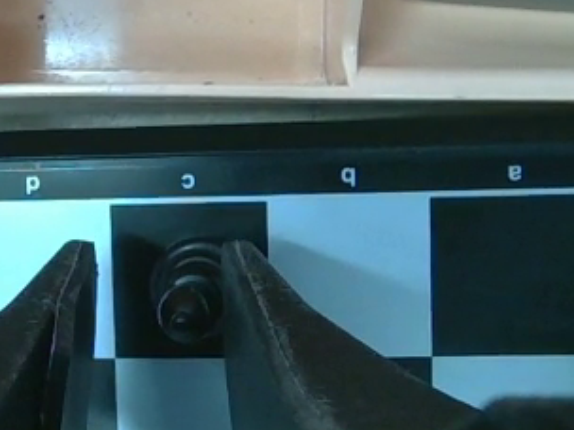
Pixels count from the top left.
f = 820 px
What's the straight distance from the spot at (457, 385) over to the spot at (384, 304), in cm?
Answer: approximately 2.2 cm
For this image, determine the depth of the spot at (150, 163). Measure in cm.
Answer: approximately 16.2 cm
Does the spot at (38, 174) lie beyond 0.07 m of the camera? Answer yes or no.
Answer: yes
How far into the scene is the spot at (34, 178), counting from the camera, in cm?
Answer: approximately 16.2 cm
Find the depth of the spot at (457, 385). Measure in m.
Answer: approximately 0.169 m
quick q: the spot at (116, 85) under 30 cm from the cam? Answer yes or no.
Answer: yes
